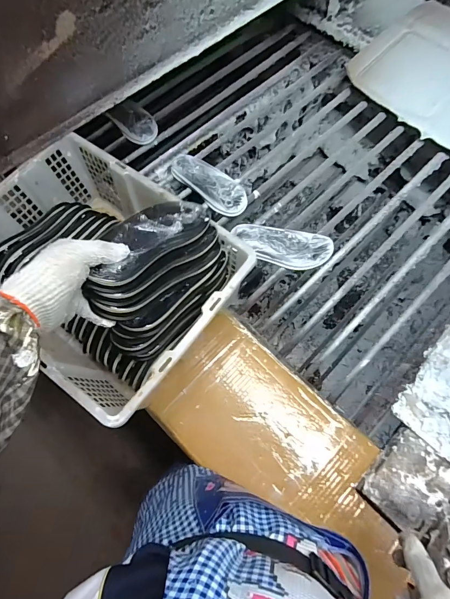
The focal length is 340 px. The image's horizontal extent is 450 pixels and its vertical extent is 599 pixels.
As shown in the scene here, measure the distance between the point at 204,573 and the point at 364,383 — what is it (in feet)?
3.72

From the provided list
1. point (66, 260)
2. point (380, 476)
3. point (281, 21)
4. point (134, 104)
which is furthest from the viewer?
point (281, 21)

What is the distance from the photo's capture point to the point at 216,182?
86.1cm

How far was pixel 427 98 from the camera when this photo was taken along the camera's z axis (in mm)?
931

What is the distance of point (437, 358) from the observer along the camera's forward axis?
23.43 inches

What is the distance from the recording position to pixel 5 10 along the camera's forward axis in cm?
51.8

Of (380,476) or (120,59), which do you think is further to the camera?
(120,59)

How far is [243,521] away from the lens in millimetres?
380

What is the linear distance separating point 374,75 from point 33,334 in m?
1.09

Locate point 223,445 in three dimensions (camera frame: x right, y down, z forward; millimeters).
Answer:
(-3, 262, 603)

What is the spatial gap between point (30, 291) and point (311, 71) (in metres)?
1.16

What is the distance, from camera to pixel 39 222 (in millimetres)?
719

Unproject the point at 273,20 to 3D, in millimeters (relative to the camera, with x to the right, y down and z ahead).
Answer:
(166, -951, 1167)

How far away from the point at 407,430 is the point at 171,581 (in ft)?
1.59

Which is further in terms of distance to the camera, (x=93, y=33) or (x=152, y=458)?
(x=152, y=458)

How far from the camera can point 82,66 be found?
644 millimetres

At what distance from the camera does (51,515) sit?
1297 millimetres

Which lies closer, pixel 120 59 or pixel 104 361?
pixel 104 361

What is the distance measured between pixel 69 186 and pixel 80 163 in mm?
55

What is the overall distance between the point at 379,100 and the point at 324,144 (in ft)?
1.28

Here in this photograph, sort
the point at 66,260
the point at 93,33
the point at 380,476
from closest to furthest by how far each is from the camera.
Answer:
the point at 66,260
the point at 380,476
the point at 93,33

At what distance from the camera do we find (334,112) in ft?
4.25

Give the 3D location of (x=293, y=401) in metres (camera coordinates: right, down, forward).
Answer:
(0.128, 0.191, 0.629)
